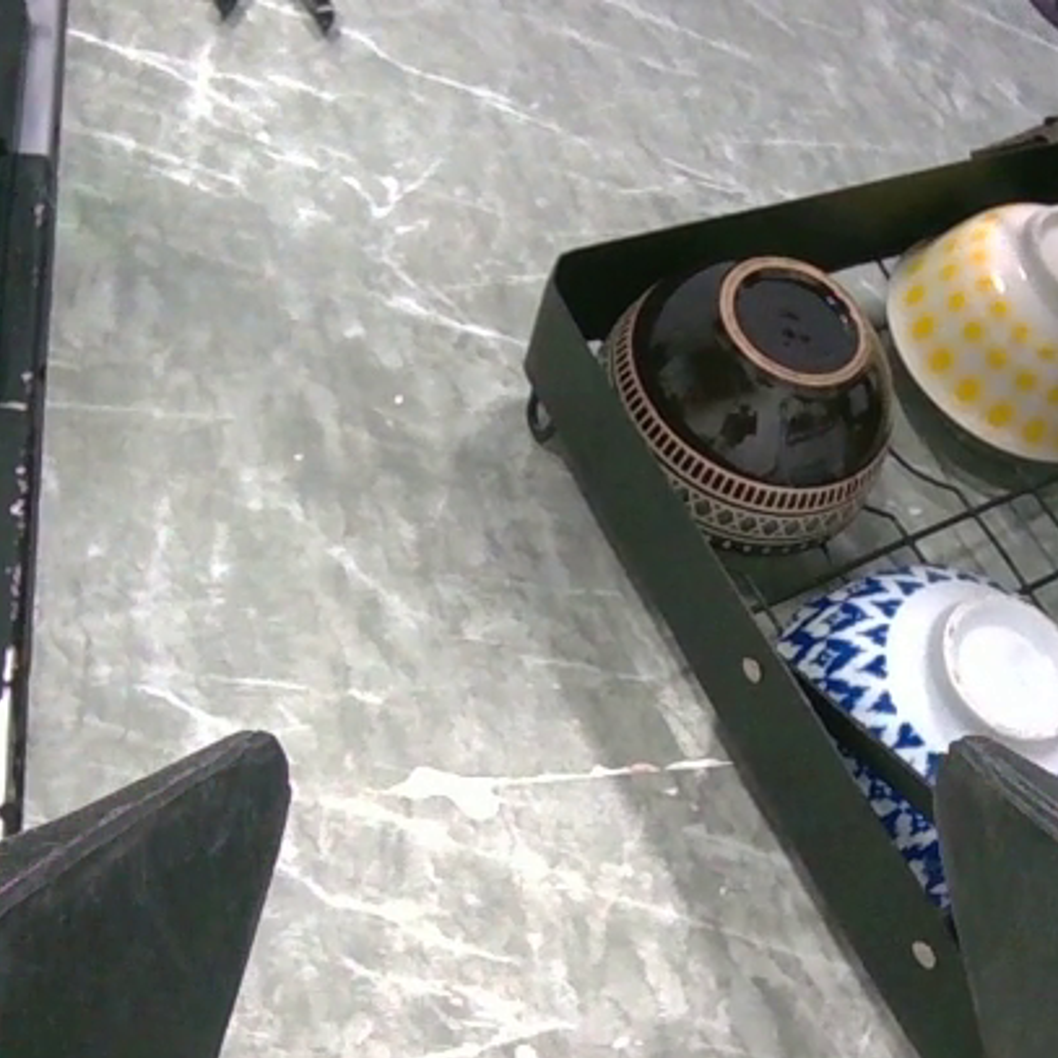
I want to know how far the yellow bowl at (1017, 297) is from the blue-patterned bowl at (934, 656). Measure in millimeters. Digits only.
177

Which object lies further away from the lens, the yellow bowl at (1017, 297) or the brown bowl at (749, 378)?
yellow bowl

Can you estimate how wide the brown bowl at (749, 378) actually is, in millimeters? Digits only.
83

